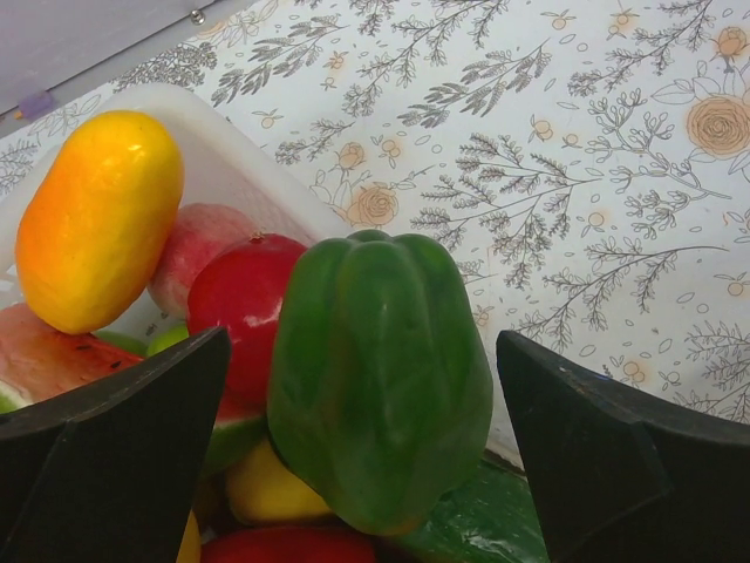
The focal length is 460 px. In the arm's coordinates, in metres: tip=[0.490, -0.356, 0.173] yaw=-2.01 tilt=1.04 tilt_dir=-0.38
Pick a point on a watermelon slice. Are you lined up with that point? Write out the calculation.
Watermelon slice: pixel (45, 363)
Where the gripper would land if it went straight down: (361, 341)
Gap right in the picture ≈ -0.143 m
Gap up in the picture ≈ -0.009 m
Picture right, in the arm's axes = (cos(yaw), sin(yaw)) = (cos(-2.01), sin(-2.01)) = (-0.425, -0.905)
Picture up, in the arm's axes = (-sin(yaw), cos(yaw)) = (0.905, -0.425)
Move = gap right × picture right + gap up × picture up = -0.143 × (-0.425, -0.905) + (-0.009) × (0.905, -0.425) = (0.053, 0.133) m
New position = tip + move = (0.490, -0.356) + (0.053, 0.133) = (0.543, -0.223) m
Distance to move = √(0.053² + 0.133²) = 0.143 m
Lined up (within 0.02 m)? 0.143 ≥ 0.02, so no
